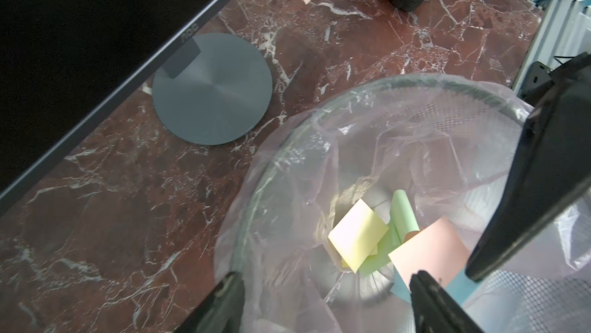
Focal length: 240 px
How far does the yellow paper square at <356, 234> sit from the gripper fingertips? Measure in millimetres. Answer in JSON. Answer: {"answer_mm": 224}
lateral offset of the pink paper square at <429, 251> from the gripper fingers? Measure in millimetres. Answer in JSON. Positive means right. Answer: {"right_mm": 107}
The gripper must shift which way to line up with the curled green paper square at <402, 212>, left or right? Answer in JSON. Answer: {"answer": "right"}
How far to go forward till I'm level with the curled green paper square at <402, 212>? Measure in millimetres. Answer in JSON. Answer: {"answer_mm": 158}
